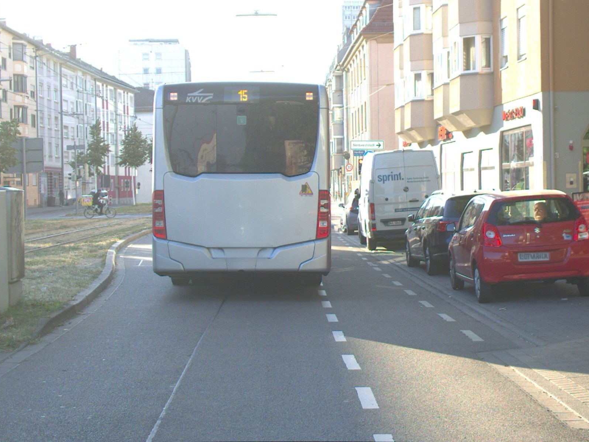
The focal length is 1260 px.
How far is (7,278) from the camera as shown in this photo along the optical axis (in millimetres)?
14022

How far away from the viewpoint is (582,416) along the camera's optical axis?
8.62 m

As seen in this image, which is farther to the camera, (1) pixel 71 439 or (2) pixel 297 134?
(2) pixel 297 134

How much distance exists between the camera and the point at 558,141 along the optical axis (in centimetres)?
3425

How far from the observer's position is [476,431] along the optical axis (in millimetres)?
8061

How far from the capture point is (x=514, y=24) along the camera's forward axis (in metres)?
39.2

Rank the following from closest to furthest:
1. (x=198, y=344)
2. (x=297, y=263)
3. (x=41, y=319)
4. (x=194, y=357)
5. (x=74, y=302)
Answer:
(x=194, y=357) < (x=198, y=344) < (x=41, y=319) < (x=74, y=302) < (x=297, y=263)

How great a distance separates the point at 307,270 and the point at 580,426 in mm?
9178

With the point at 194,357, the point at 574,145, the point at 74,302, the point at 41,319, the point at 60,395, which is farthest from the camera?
the point at 574,145

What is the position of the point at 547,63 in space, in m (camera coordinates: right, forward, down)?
(6.96, 34.70, -4.31)

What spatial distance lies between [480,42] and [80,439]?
3587 centimetres

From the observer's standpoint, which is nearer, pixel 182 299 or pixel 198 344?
pixel 198 344

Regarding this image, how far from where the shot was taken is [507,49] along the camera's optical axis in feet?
132

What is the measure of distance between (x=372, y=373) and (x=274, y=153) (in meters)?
6.93

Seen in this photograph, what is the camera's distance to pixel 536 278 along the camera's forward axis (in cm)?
1653

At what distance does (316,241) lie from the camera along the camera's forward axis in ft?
56.9

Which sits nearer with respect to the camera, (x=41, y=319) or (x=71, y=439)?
(x=71, y=439)

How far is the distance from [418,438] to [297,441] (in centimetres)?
78

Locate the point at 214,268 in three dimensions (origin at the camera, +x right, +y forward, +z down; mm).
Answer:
(-1098, 17323, 646)

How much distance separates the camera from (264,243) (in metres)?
17.3

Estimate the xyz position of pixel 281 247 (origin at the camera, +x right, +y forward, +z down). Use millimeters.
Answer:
(-182, 17285, 363)

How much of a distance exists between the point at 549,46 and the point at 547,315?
2076 cm

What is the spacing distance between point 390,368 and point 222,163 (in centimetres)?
681
